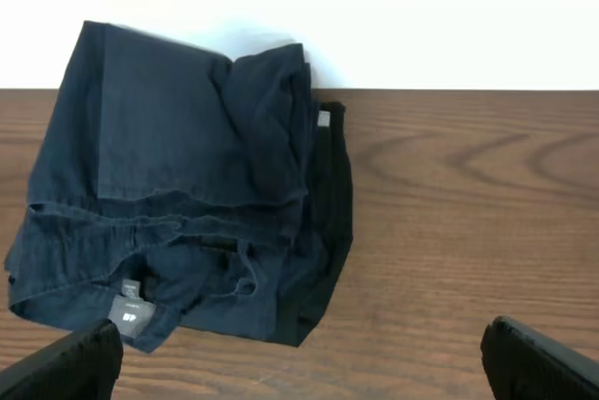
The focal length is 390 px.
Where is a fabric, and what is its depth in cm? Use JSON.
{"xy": [190, 194], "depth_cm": 31.8}
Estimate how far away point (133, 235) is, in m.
0.32
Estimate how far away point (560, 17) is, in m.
0.39
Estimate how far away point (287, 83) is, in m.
0.33
